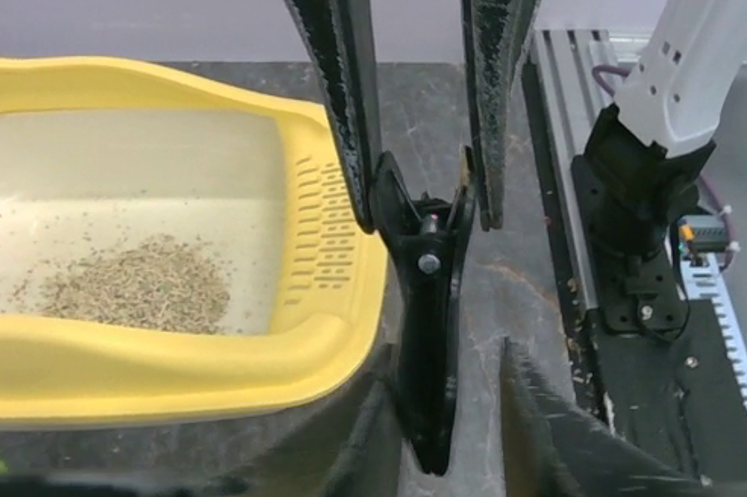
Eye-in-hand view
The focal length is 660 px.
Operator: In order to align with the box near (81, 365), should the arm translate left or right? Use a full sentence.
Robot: Aligning the TCP with the box near (81, 365) requires a shift to the left.
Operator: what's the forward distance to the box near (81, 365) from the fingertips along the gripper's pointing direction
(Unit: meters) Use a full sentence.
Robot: To be level with the box near (81, 365), the gripper must still advance 0.122 m.
